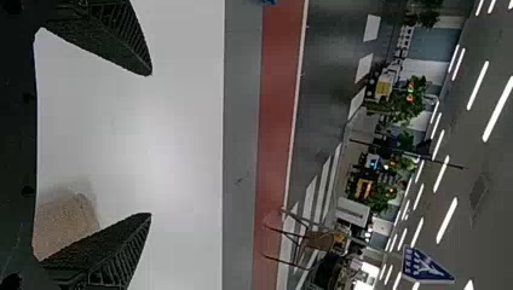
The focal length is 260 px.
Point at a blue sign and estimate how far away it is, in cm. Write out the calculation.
Pixel: (424, 266)
Endpoints: (403, 263), (446, 270)
Apparent span = √((446 - 403)² + (270 - 263)²) = 44 px
Real span ≈ 44.5 cm
Distance from the camera = focal length × real span / apparent span = 260 × 44.5 / 44 = 263.0 cm
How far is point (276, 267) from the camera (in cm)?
432.1
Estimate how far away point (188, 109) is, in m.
0.40
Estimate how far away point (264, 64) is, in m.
2.25
